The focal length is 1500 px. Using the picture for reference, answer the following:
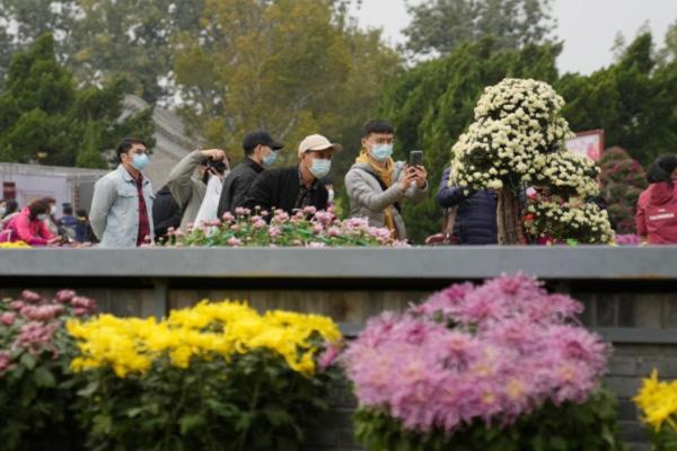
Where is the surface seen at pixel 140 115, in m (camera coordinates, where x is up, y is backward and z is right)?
(4.02, -54.69, -7.23)

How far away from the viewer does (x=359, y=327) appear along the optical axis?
267 inches

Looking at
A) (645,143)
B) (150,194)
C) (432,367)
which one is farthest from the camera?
(645,143)

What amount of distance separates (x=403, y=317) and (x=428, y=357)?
0.51 meters

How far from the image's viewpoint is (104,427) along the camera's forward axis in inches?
250

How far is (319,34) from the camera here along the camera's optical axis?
56.3 m

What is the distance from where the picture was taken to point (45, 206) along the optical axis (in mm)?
18719

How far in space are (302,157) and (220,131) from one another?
45917mm

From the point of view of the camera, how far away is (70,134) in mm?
49906

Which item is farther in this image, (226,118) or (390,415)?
(226,118)

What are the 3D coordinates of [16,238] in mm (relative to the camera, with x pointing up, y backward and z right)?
(-156, -17984, -3868)

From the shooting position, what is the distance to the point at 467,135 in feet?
32.2

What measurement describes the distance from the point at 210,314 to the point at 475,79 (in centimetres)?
4380

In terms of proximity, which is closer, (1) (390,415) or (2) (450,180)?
(1) (390,415)

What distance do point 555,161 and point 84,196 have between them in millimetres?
26798

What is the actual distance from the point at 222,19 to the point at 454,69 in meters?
10.9

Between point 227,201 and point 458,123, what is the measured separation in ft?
120

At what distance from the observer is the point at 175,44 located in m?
60.2

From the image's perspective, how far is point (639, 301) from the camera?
647 cm

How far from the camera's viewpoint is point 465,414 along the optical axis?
5582 millimetres

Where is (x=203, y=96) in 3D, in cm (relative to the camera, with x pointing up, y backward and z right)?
(533, -6181, -556)

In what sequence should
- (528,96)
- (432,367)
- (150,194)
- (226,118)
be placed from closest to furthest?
(432,367) < (528,96) < (150,194) < (226,118)
